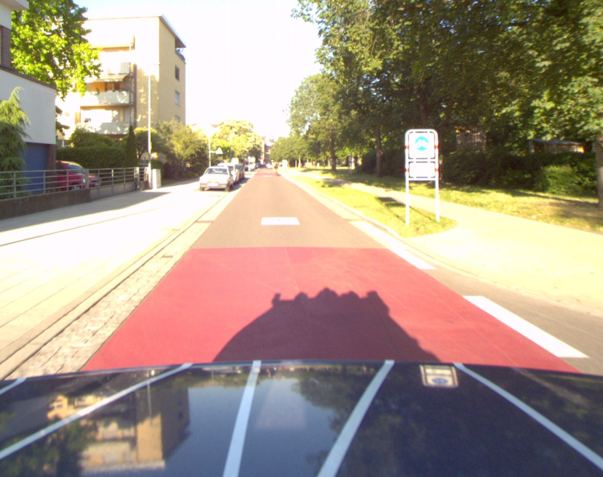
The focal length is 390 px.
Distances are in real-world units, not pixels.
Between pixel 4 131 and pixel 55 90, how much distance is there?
6410 mm

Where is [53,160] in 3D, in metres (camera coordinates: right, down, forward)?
(-11.21, -3.38, 16.12)

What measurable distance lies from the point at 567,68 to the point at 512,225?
373 cm

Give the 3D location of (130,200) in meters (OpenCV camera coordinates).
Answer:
(-7.29, -1.57, 15.84)

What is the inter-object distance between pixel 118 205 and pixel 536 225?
12992 millimetres

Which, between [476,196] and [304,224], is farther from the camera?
[476,196]

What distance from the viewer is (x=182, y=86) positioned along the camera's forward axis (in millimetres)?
41198

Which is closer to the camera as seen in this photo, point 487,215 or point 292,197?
point 487,215

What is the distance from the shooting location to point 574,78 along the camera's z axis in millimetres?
9412

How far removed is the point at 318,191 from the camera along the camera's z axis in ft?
69.6

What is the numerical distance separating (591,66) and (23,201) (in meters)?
14.6

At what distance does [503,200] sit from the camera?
45.6ft

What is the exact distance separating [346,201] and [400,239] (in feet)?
24.7

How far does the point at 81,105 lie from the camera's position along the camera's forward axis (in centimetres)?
3286

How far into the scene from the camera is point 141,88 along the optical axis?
33184 millimetres

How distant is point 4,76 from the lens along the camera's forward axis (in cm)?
1232

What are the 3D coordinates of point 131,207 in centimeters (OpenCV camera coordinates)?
(-619, -107, 1353)

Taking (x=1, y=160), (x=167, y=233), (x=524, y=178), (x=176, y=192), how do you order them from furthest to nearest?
(x=176, y=192) > (x=524, y=178) > (x=1, y=160) > (x=167, y=233)

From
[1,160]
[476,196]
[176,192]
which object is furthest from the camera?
[176,192]

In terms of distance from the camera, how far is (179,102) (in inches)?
1613

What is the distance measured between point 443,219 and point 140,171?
52.8 ft

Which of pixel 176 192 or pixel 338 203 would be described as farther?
pixel 176 192

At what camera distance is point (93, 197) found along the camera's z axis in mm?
14760
